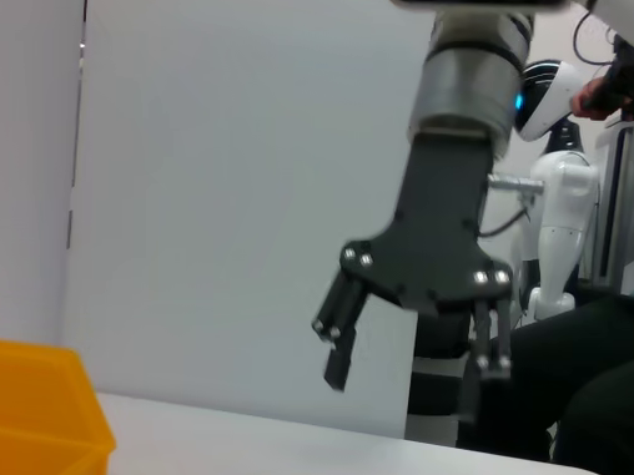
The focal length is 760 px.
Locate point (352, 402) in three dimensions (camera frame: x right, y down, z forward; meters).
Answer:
(0.038, 0.177, 0.812)

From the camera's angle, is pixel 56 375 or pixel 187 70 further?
pixel 187 70

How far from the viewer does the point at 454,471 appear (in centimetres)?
71.1

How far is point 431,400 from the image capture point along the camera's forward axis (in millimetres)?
2297

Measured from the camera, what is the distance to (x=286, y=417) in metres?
0.823

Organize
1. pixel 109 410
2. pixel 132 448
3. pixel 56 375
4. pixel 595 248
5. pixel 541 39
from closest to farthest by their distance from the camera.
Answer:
pixel 56 375 < pixel 132 448 < pixel 109 410 < pixel 595 248 < pixel 541 39

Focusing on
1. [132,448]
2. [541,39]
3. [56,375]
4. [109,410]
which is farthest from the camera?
[541,39]

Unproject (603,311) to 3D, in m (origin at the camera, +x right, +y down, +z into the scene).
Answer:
(0.450, 0.117, 1.226)

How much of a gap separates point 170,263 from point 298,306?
0.152m

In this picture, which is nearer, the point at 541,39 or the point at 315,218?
the point at 315,218

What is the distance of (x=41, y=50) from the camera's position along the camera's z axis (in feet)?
2.521

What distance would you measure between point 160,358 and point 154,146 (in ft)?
0.779

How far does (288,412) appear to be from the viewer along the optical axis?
2.700 feet

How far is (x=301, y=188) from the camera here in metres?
0.816

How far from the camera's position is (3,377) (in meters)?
0.506

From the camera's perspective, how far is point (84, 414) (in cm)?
49.9

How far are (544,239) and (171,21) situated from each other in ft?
4.139

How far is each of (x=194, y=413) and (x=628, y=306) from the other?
2.474ft

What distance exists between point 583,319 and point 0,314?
2.858 ft

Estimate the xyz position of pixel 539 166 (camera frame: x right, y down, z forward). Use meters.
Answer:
(0.557, -0.178, 1.954)

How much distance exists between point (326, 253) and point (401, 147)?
0.445 ft

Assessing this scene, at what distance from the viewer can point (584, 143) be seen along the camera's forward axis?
2.461m

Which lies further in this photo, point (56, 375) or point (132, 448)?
point (132, 448)
